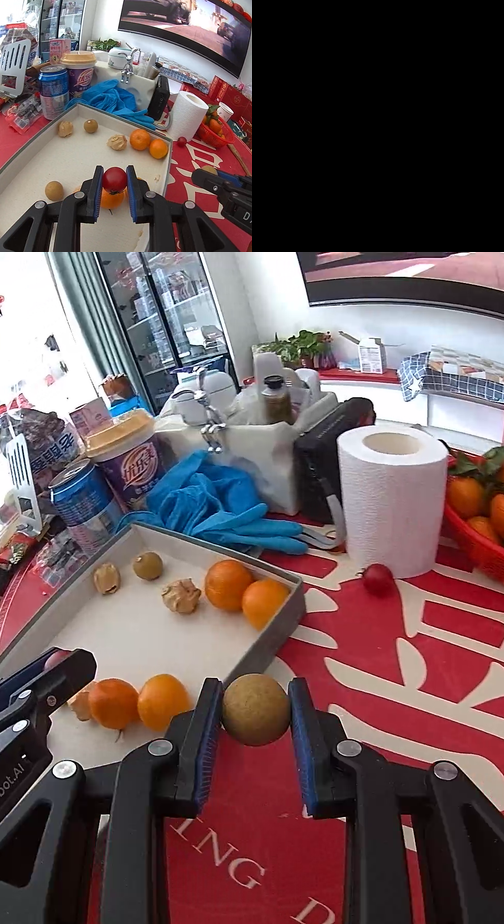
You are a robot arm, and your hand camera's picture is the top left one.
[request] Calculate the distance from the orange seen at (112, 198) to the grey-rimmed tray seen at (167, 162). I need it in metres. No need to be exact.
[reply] 0.11
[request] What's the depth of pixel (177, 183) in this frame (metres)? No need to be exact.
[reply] 0.20
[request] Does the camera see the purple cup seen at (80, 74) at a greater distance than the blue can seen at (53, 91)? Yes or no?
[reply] Yes
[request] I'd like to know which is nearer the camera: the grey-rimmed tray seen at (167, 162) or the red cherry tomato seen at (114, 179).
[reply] red cherry tomato
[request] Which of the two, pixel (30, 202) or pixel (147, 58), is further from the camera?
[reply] pixel (147, 58)
